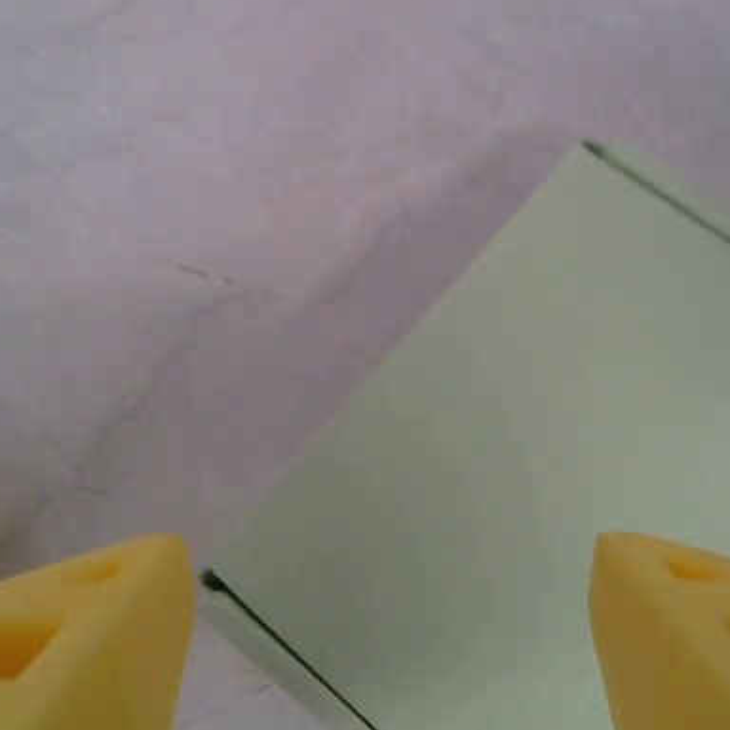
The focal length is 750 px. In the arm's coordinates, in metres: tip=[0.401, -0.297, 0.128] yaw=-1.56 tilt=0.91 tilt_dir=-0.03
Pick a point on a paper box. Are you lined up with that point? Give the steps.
Paper box: at (630, 369)
Going straight down, the gripper lands at: (371, 604)
Offset right in the image ≈ 0.060 m
Offset up in the image ≈ 0.050 m
Image right, in the arm's axes = (cos(yaw), sin(yaw)) = (cos(-1.56), sin(-1.56)) = (0.011, -1.000)
Image up, in the arm's axes = (-sin(yaw), cos(yaw)) = (1.000, 0.011)
Move = offset right × image right + offset up × image up = 0.060 × (0.011, -1.000) + 0.050 × (1.000, 0.011) = (0.051, -0.059) m
Goal = tip + move = (0.401, -0.297) + (0.051, -0.059) = (0.452, -0.356) m
Length of the move = √(0.051² + (-0.059)²) = 0.078 m
Lined up (within 0.02 m)? 0.078 ≥ 0.02, so no
